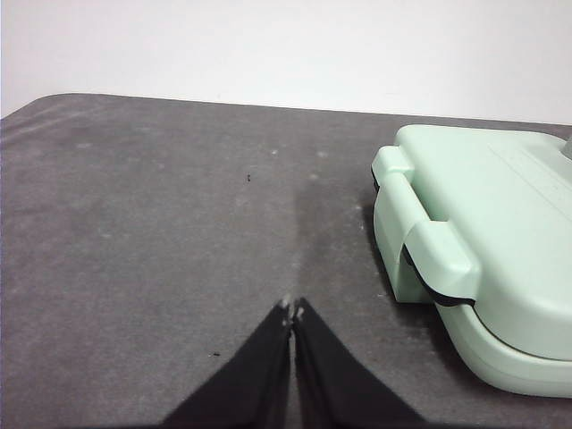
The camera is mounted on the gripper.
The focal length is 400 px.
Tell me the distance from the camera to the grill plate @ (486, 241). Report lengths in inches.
9.0 inches
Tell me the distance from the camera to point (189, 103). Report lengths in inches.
26.5 inches
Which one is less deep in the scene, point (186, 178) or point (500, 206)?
point (500, 206)
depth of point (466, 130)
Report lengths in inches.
15.1 inches
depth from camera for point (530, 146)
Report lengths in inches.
14.2 inches
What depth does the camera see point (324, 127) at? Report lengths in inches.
24.5 inches
